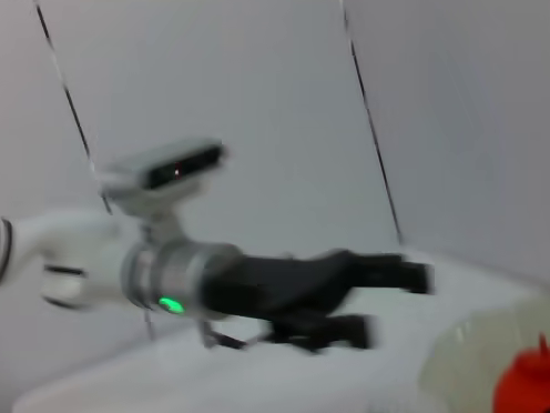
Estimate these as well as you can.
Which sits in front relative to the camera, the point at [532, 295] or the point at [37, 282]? the point at [532, 295]
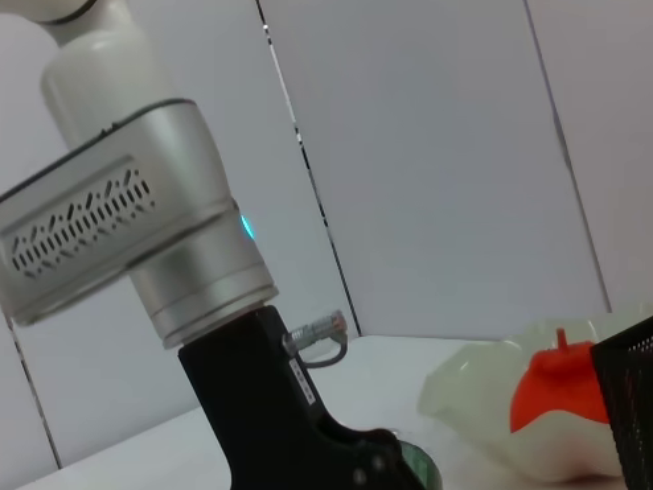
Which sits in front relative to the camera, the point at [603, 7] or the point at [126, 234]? the point at [126, 234]
